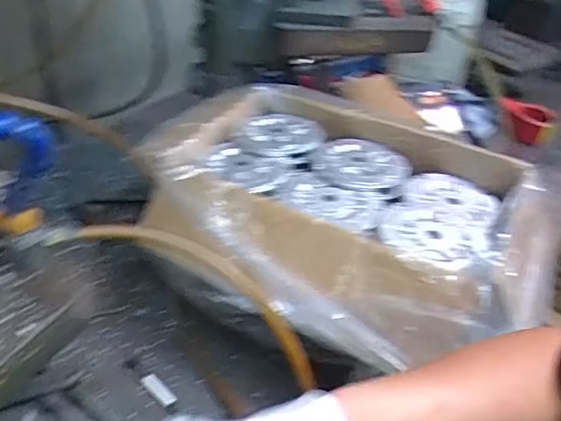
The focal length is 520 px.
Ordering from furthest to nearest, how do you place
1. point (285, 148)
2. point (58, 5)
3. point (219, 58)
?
point (58, 5) > point (219, 58) > point (285, 148)

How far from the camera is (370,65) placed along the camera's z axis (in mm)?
1202

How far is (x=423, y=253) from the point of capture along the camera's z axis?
60.2cm

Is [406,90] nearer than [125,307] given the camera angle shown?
No

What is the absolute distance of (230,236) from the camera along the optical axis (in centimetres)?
63.0

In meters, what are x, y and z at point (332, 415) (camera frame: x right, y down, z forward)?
(0.032, 0.125, 0.315)

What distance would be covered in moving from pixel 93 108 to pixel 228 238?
3.023 feet

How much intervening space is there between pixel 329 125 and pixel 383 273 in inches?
13.27

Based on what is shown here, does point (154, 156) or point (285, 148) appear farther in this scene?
point (285, 148)

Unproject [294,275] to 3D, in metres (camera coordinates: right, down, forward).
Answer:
(0.017, 0.075, 0.599)

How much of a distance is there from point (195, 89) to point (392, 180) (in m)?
0.461

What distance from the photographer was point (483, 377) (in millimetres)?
361

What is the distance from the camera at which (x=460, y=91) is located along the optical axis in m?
1.159

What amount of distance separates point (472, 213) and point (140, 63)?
0.820 meters

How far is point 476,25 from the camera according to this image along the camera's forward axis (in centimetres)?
110.4

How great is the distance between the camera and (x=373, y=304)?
0.565 meters

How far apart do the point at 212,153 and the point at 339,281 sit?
0.969 feet

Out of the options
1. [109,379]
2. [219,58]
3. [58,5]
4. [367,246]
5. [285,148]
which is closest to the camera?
[367,246]

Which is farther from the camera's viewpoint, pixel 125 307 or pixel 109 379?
pixel 125 307

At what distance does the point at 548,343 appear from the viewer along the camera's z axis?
38.6 centimetres

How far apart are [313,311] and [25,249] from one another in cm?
30.5

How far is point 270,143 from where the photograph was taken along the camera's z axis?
2.541 ft

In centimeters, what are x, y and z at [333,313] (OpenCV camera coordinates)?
(5.9, 11.4, 57.3)
